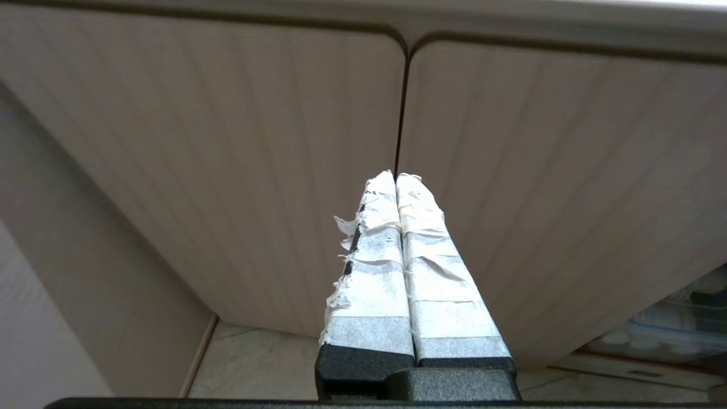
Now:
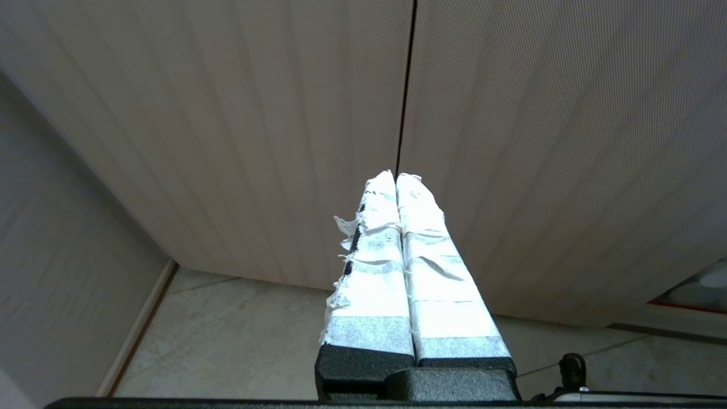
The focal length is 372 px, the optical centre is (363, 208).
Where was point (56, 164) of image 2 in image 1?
[153, 266]
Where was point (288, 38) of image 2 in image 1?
[324, 233]
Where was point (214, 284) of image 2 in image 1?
[247, 332]
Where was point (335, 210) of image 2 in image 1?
hidden
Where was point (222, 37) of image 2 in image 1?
[286, 230]
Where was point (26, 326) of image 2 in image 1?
[134, 378]
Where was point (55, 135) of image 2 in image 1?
[154, 247]
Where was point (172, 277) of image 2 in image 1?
[215, 327]
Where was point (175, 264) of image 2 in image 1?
[216, 318]
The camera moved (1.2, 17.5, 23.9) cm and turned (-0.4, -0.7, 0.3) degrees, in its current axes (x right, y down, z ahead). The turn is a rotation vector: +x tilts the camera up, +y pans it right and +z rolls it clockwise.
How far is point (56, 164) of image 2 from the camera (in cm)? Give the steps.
Same point in image 1: (153, 266)
Lens distortion: small
With the camera's turn undone = (153, 266) rotated by (0.4, 0.7, -0.3) degrees = (159, 264)
Disparity in x = 159 - 56 = 103 px
Pixels from centre = 159 - 363 = -204 px
Depth = (focal length * move right - pixels from centre * move ahead) / disparity = (372 * 1.2 - (-204) * 23.9) / 103 = (446.4 - (-4875.6)) / 103 = 5322 / 103 = 51.7 cm
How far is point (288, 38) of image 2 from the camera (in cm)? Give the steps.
Same point in image 1: (324, 233)
Lens distortion: small
With the camera's turn undone = (324, 233) rotated by (0.4, 0.7, -0.3) degrees = (329, 231)
Disparity in y = 231 - 38 = 193 px
Pixels from centre = 231 - 208 = 23 px
Depth = (focal length * move down - pixels from centre * move ahead) / disparity = (372 * 17.5 - 23 * 23.9) / 193 = (6510 - 549.7) / 193 = 5960.3 / 193 = 30.9 cm
